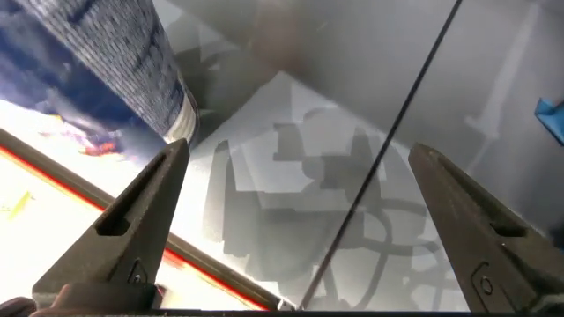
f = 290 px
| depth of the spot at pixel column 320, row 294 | 160 mm |
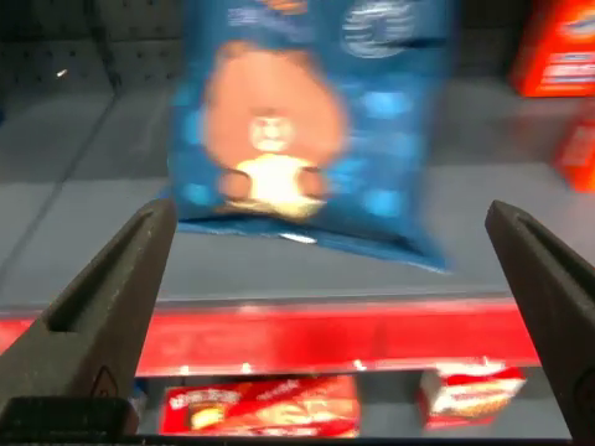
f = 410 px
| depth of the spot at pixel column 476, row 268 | 240 mm |
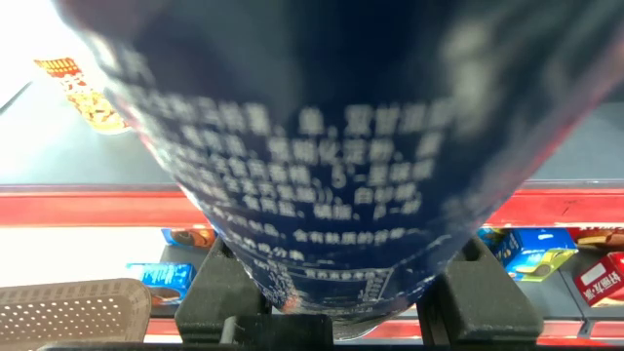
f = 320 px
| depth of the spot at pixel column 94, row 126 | 361 mm |
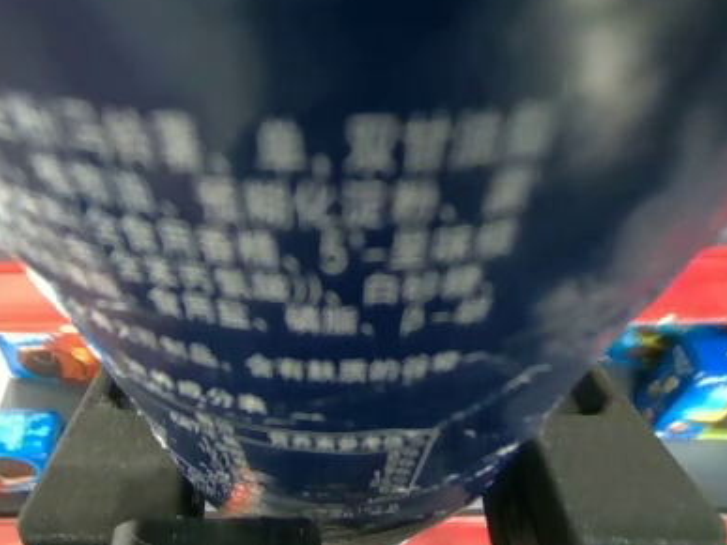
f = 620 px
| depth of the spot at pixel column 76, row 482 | 72 mm |
